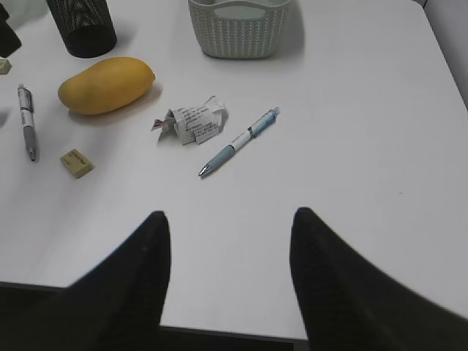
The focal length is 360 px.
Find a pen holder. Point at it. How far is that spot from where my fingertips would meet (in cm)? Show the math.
Where the fingertips would meet: pixel (232, 237), depth ≈ 12.1 cm
Pen holder: pixel (84, 28), depth ≈ 51.0 cm
Forward = object depth − fingertip depth = 51.0 − 12.1 = 38.9 cm
Right of the fingertips ≈ -21.2 cm
Down from the fingertips ≈ -21.3 cm
Total distance = √(forward² + right² + down²) = √(38.9² + (-21.2)² + (-21.3)²) = 49.2 cm
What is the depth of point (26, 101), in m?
0.468
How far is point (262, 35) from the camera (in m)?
0.496
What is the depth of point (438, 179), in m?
0.402
